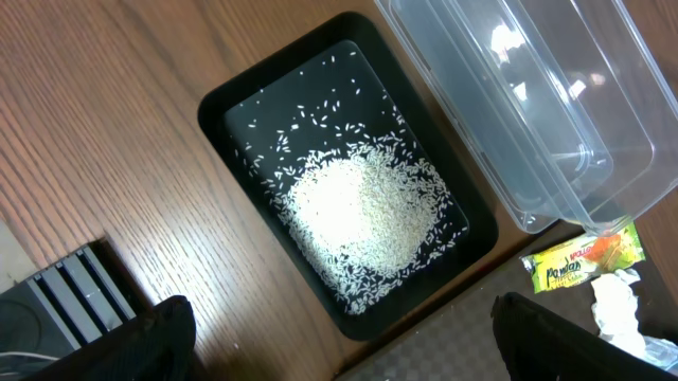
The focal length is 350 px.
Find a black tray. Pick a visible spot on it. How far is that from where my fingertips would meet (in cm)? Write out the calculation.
Where the fingertips would meet: pixel (338, 312), depth ≈ 9.5 cm
Black tray: pixel (346, 35), depth ≈ 35.0 cm
Forward = object depth - fingertip depth = 35.0 - 9.5 = 25.5 cm
Right of the fingertips ≈ 0.6 cm
Down from the fingertips ≈ -19.3 cm
Distance = √(forward² + right² + down²) = √(25.5² + 0.6² + (-19.3)²) = 32.0 cm
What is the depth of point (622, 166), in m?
0.35
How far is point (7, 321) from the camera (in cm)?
30.0
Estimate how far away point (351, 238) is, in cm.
35.4
